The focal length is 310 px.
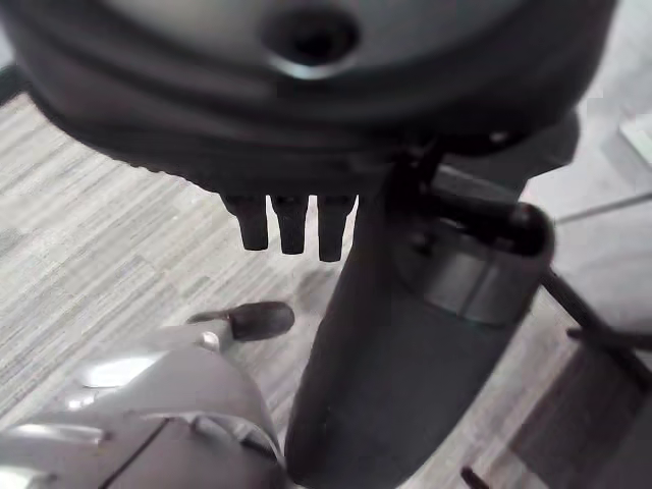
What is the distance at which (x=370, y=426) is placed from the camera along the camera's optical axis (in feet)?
0.33

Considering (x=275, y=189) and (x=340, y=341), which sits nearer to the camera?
(x=275, y=189)

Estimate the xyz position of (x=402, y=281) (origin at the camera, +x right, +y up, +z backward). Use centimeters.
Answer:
(1.6, -0.6, -6.6)

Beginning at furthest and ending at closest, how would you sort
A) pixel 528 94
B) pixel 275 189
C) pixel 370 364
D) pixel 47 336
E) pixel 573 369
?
pixel 573 369 > pixel 47 336 > pixel 370 364 > pixel 275 189 > pixel 528 94

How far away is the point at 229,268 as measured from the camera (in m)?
0.63

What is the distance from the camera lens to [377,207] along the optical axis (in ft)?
0.21

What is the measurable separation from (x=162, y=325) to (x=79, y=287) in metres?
0.17

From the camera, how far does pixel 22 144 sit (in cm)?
61.8

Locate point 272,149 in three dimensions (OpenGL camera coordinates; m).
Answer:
(-0.010, 0.019, -0.054)

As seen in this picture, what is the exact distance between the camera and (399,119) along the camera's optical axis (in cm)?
4.9

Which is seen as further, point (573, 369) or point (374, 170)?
point (573, 369)

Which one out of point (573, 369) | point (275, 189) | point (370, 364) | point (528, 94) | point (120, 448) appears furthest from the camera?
point (573, 369)

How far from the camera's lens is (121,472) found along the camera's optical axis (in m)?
0.14

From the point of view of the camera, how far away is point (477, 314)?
6.3cm

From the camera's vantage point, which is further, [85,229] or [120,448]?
[85,229]

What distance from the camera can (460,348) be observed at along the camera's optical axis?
0.07 meters

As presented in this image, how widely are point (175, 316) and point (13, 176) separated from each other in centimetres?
42.9

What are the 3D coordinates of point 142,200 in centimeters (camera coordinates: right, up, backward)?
(-38.0, 11.4, -63.1)

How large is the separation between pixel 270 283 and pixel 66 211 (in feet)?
1.39

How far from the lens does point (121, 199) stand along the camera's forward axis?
626 mm

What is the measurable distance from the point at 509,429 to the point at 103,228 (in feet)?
3.03

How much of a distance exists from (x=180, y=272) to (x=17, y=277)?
293mm

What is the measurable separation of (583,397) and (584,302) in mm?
218
